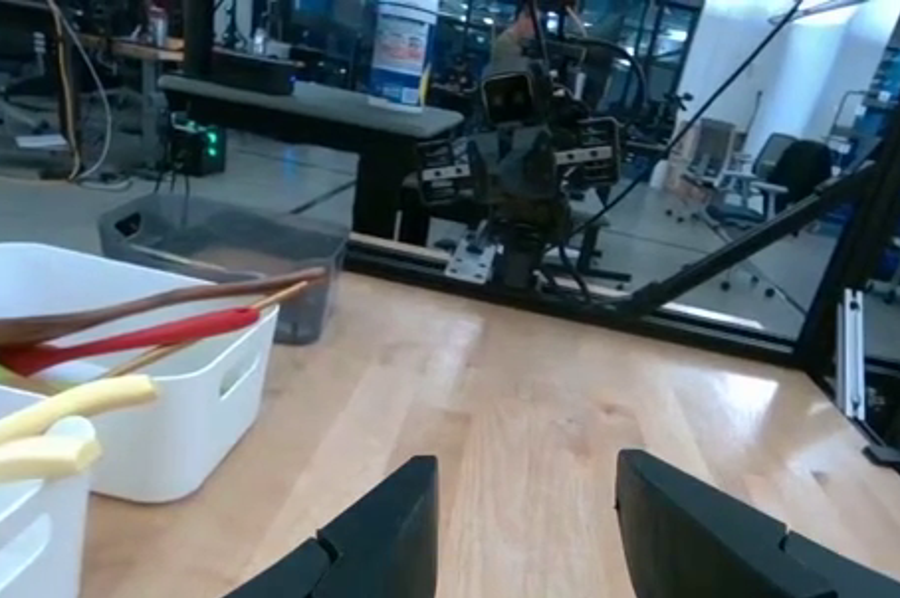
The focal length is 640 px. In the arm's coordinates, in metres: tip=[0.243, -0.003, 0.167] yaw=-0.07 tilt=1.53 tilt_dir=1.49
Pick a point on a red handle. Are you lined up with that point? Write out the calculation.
Red handle: at (28, 359)
Where the gripper would land if it went straight down: below the picture
Error right in the picture ≈ -0.248 m
Error up in the picture ≈ 0.256 m
Picture right, in the arm's axes = (cos(yaw), sin(yaw)) = (cos(-0.07), sin(-0.07)) = (0.998, -0.070)
Picture up, in the arm's axes = (-sin(yaw), cos(yaw)) = (0.070, 0.998)
Move = error right × picture right + error up × picture up = -0.248 × (0.998, -0.070) + 0.256 × (0.070, 0.998) = (-0.230, 0.273) m
Goal = tip + move = (0.243, -0.003) + (-0.230, 0.273) = (0.013, 0.270) m
Distance to move = √((-0.230)² + 0.273²) = 0.357 m
Lined up (within 0.02 m)? 0.357 ≥ 0.02, so no
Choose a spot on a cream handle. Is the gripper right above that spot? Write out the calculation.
Cream handle: at (108, 395)
Where the gripper would land if it went straight down: below the picture
Error right in the picture ≈ -0.148 m
Error up in the picture ≈ 0.154 m
Picture right, in the arm's axes = (cos(yaw), sin(yaw)) = (cos(-0.07), sin(-0.07)) = (0.998, -0.070)
Picture up, in the arm's axes = (-sin(yaw), cos(yaw)) = (0.070, 0.998)
Move = error right × picture right + error up × picture up = -0.148 × (0.998, -0.070) + 0.154 × (0.070, 0.998) = (-0.137, 0.164) m
Goal = tip + move = (0.243, -0.003) + (-0.137, 0.164) = (0.106, 0.161) m
Distance to move = √((-0.137)² + 0.164²) = 0.214 m
Lined up (within 0.02 m)? 0.214 ≥ 0.02, so no
